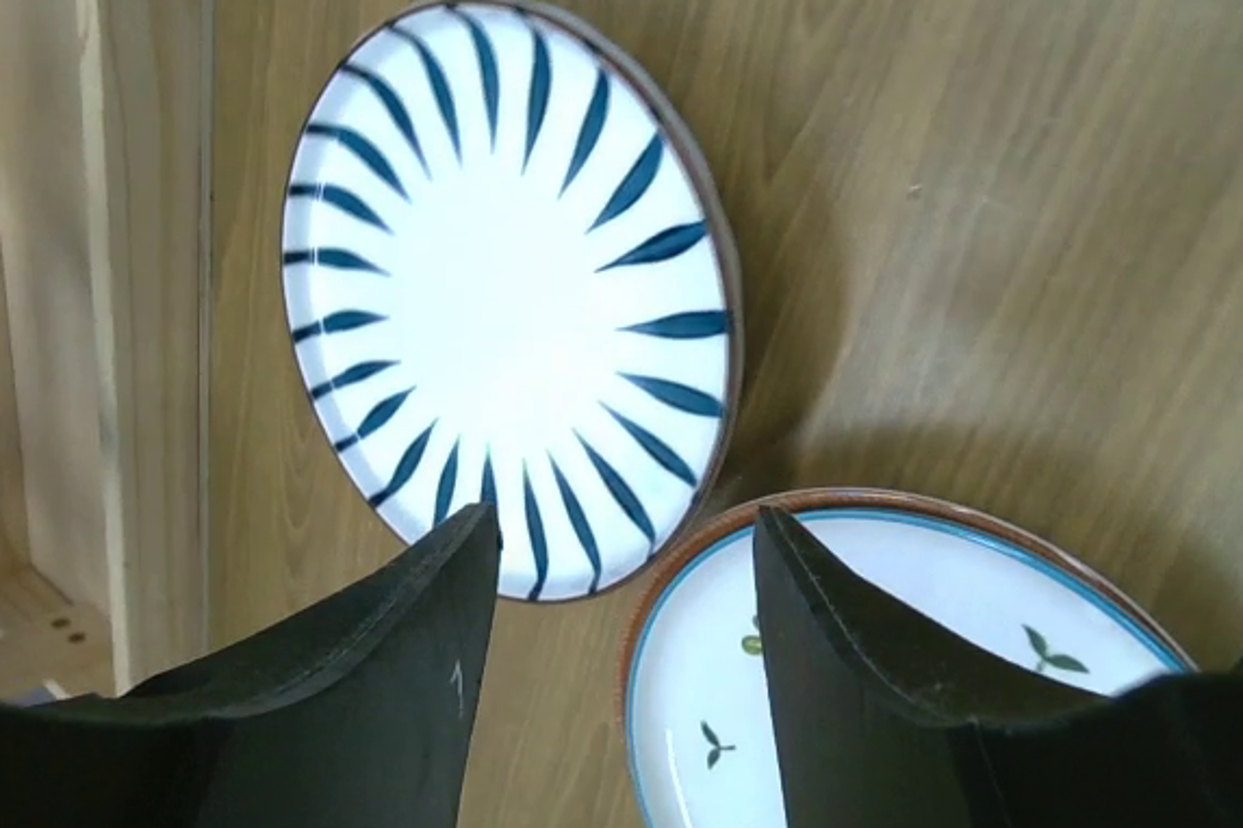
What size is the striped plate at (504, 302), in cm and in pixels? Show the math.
Actual span ≈ 19.8 cm
Edges: (429, 2), (597, 590)
Apparent span = √((597 − 429)² + (590 − 2)²) = 612 px
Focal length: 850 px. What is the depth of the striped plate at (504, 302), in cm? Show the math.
Depth = focal length × actual span / apparent span = 850 × 19.8 / 612 = 27.5 cm
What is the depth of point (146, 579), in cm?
49.9
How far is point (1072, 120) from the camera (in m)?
0.226
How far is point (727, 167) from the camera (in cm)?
28.2
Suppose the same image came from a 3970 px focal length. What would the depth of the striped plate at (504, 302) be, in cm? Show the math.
Depth = focal length × actual span / apparent span = 3970 × 19.8 / 612 = 128.4 cm
